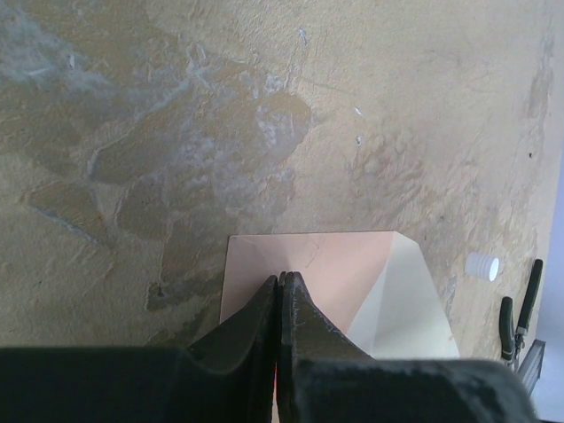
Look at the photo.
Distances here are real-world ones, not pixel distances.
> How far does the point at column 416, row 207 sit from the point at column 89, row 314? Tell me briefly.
Roughly 18.1 centimeters.
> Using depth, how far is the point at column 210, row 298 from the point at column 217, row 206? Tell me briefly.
Best guess: 3.2 centimeters.
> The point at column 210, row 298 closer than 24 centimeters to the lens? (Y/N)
Y
